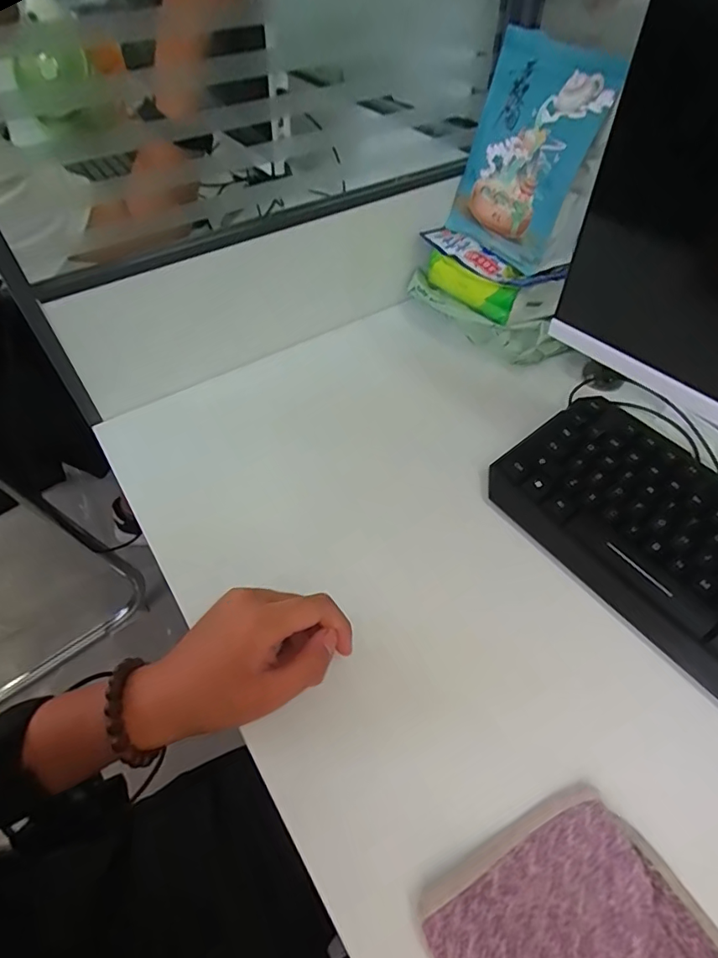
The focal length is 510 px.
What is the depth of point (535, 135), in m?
0.494
